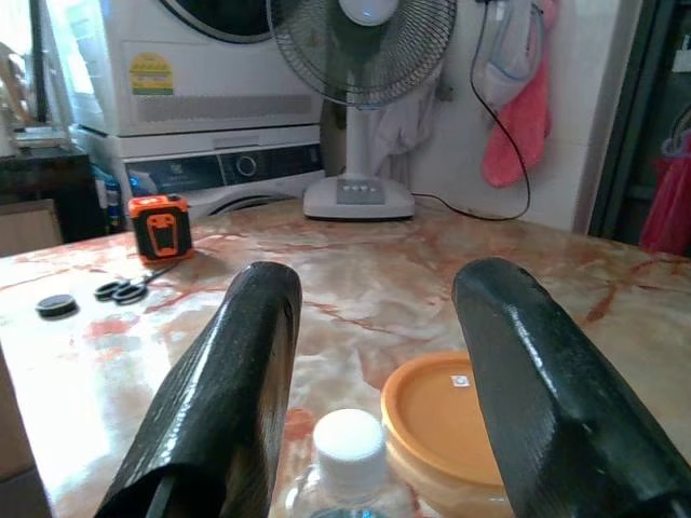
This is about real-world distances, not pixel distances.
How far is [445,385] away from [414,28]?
68.9cm

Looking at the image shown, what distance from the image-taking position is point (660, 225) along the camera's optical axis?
0.747 meters

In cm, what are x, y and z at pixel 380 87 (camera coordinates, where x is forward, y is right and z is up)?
(84.2, 5.7, 33.0)

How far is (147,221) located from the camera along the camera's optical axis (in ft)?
2.062

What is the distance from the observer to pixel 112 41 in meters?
0.860

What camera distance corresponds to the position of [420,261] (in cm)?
67.5

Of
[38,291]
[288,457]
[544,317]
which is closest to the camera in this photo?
[544,317]

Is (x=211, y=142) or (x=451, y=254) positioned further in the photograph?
(x=211, y=142)

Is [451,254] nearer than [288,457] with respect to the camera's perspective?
No

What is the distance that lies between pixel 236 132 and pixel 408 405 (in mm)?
946

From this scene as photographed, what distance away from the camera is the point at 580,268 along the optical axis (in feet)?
2.173

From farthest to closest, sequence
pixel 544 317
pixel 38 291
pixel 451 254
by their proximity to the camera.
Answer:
pixel 451 254
pixel 38 291
pixel 544 317

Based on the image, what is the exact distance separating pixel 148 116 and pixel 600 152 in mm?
964

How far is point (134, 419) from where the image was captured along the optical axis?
35.5 cm

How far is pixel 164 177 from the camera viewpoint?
0.992 metres

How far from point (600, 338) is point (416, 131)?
29.64 inches

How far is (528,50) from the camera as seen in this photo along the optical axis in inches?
33.22

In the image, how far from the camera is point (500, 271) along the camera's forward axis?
92mm

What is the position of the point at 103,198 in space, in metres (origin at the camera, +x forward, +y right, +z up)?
(1.002, -0.575, 0.139)

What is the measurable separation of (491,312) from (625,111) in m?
0.980

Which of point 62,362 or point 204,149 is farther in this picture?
point 204,149

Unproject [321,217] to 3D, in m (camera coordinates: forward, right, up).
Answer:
(0.861, -0.059, 0.080)

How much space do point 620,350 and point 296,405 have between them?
0.342m
